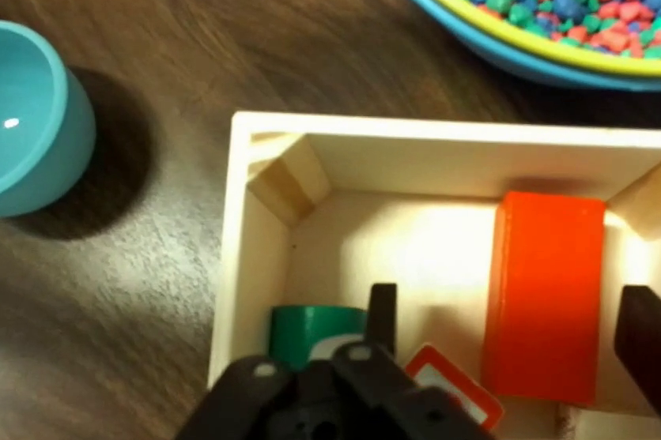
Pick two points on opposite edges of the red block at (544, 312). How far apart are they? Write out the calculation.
Physical span ≈ 6.0 cm
Edges: (536, 399), (556, 195)
Span in pixels = √((556 - 536)² + (399 - 195)²) = 205 px
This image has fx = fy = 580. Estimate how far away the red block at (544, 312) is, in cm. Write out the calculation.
Depth = focal length · physical span / span in pixels = 580 · 6.0 / 205 = 17.0 cm
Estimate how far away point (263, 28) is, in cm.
21.6
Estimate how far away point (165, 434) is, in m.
0.194
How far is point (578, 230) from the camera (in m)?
0.171
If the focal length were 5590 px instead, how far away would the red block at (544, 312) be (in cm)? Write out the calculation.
Depth = focal length · physical span / span in pixels = 5590 · 6.0 / 205 = 163.6 cm
